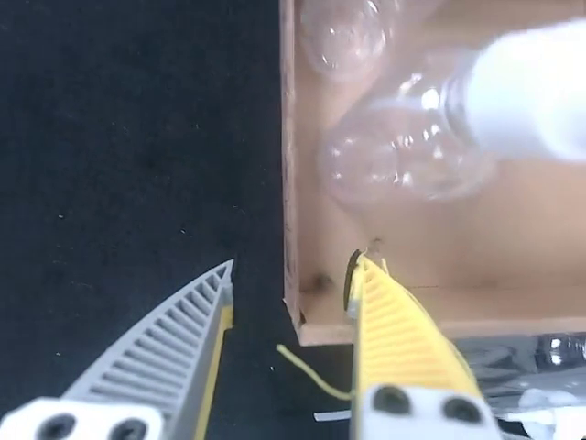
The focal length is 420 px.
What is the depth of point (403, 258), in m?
0.188
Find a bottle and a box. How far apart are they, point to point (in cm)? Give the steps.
Bottle: at (426, 137), depth ≈ 19.1 cm
Box: at (493, 260), depth ≈ 19.2 cm
Difference in the image plane ≈ 6.4 cm
Depth difference = 19.2 − 19.1 = 0.1 cm
Distance = √(difference in the image plane² + depth difference²) = √(6.4² + 0.1²) = 6.4 cm
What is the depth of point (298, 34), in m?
0.192
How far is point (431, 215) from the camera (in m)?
0.195
